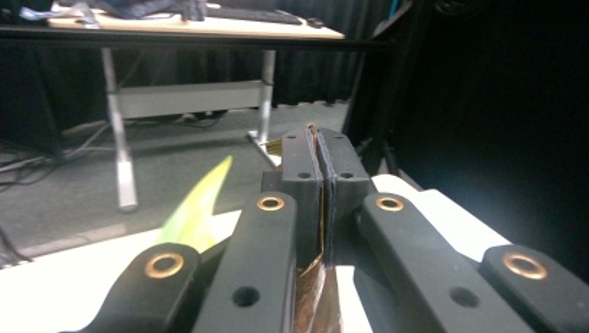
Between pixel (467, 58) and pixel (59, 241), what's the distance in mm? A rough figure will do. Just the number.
1577
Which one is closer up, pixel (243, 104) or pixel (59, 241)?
pixel (59, 241)
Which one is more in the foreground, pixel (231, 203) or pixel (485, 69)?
pixel (485, 69)
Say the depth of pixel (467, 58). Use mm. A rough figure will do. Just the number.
1089
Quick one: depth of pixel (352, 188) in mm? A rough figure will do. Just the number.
85
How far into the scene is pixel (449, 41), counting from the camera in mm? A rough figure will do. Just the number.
1132
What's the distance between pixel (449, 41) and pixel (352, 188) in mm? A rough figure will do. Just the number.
1268
